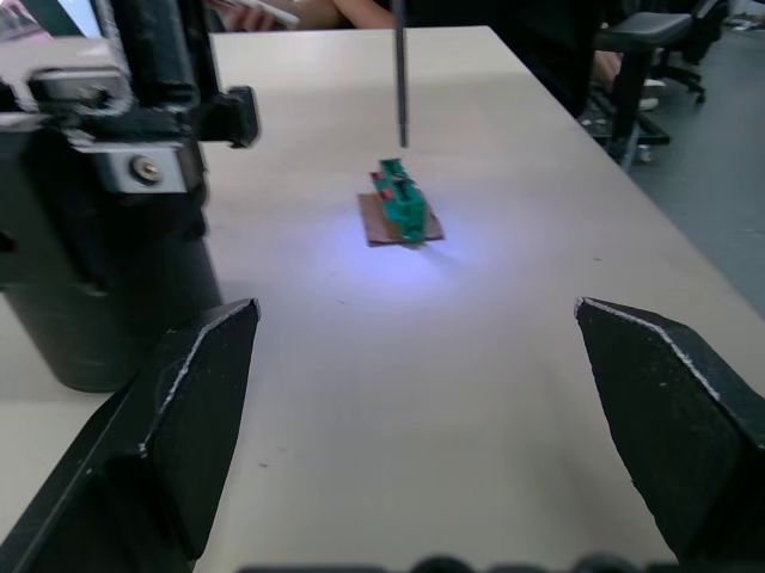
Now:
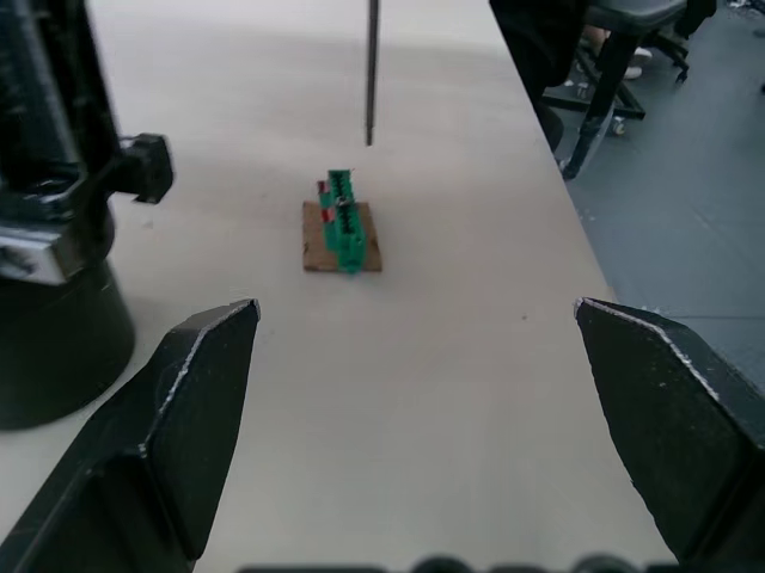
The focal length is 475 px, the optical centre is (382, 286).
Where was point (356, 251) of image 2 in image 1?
[418, 216]
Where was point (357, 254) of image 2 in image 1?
[419, 220]
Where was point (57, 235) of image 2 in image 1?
[180, 144]
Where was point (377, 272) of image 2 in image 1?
[436, 241]
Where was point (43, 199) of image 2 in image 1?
[168, 109]
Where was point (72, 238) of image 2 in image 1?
[190, 151]
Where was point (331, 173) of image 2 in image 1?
[383, 162]
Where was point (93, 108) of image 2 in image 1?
[202, 43]
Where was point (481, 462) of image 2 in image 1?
[574, 376]
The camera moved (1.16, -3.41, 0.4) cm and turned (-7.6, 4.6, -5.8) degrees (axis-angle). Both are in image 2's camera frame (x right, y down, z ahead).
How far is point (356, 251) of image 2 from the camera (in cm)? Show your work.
In image 1: (418, 216)
Lens distortion: small
With the camera's turn undone = (418, 216) rotated by (7.6, -4.6, 5.8) degrees = (391, 153)
Shift in y = 153 − 251 = -98 px
Pixels from centre = 153 − 286 = -133 px
Depth = (focal length × move down − pixels from centre × move ahead) ÷ shift = (475 × (-3.41) − (-133) × 0.4) ÷ (-98) = (-1619.75 − (-53.2)) ÷ (-98) = -1566.55 ÷ (-98) = 16.0 cm
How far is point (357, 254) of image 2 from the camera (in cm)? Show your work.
In image 1: (419, 220)
Lens distortion: small
With the camera's turn undone = (419, 220) rotated by (7.6, -4.6, 5.8) degrees = (391, 157)
Shift in y = 157 − 254 = -97 px
Pixels from centre = 157 − 286 = -129 px
Depth = (focal length × move down − pixels from centre × move ahead) ÷ shift = (475 × (-3.41) − (-129) × 0.4) ÷ (-97) = (-1619.75 − (-51.6)) ÷ (-97) = -1568.15 ÷ (-97) = 16.2 cm
